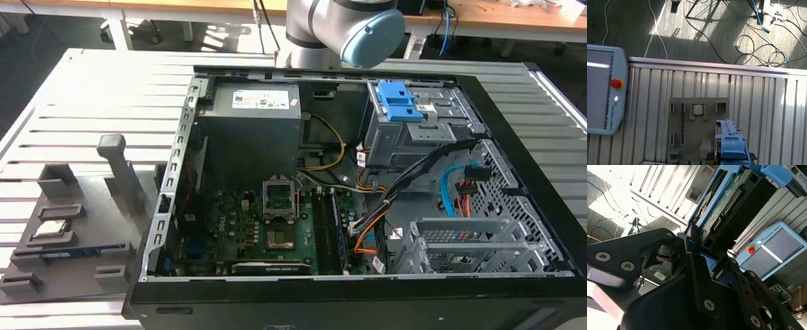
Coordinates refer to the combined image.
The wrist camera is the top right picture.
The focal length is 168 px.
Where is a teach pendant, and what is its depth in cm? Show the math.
Pixel: (601, 89)
Edges: (606, 46), (606, 134)
Size in the image = 134 - 46 = 88 px
True size: about 29.7 cm
Distance from the camera = focal length * true size / size in the image = 168 * 29.7 / 88 = 56.7 cm
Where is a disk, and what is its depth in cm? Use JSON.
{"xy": [732, 150], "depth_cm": 12.2}
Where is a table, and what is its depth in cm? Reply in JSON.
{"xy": [787, 119], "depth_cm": 59.3}
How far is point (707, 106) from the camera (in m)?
0.573
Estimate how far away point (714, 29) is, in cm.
144.8
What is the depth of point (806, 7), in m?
1.459
